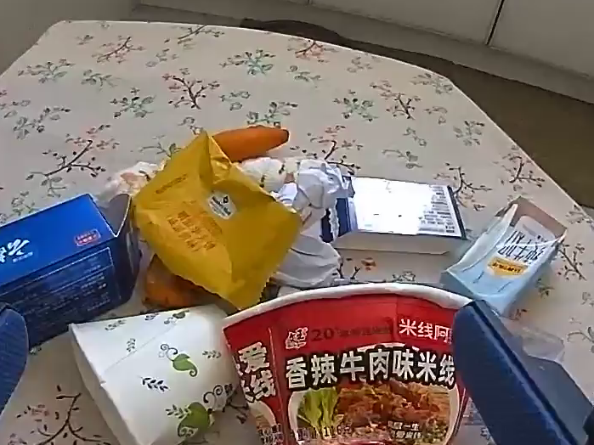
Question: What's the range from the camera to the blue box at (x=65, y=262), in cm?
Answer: Its depth is about 26.8 centimeters.

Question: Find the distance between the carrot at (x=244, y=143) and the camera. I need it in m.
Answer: Close to 0.388 meters.

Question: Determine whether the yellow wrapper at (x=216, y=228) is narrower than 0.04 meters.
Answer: Nope.

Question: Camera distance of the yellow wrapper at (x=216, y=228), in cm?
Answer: Roughly 30.6 centimeters from the viewpoint.

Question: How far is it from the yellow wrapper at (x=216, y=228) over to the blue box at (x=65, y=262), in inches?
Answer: ~3.5 inches

